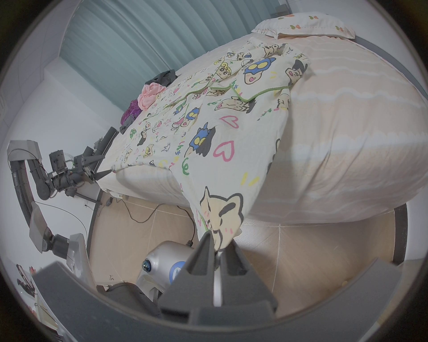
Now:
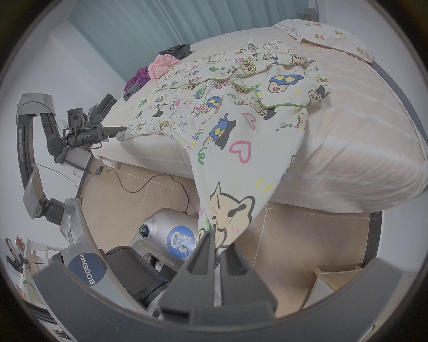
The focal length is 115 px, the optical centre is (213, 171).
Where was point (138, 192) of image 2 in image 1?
[146, 221]
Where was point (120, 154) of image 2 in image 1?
[119, 187]
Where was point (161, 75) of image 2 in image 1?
[150, 105]
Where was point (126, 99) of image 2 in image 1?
[122, 132]
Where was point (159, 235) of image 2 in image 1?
[161, 270]
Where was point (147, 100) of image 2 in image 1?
[136, 130]
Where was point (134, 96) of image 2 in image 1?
[129, 128]
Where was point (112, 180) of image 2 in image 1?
[121, 210]
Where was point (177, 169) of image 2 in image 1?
[171, 200]
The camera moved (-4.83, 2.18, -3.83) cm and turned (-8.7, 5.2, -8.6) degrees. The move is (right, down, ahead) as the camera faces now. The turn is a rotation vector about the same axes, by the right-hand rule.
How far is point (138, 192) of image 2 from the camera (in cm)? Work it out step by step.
Match in image 1: (146, 221)
Lens distortion: too large to triangulate
Depth ~ 81.8 cm
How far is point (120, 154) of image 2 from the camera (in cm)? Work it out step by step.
Match in image 1: (119, 187)
Lens distortion: too large to triangulate
Depth ~ 46.4 cm
